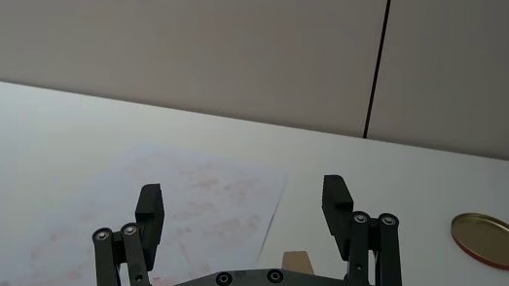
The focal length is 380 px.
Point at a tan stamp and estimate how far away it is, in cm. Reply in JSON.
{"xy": [298, 260], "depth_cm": 28.7}
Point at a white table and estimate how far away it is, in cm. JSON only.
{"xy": [11, 131], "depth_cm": 52.1}
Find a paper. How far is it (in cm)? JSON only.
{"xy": [203, 180], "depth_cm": 43.7}
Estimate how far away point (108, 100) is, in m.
0.603
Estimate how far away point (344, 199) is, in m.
0.160
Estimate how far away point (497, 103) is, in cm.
46.8
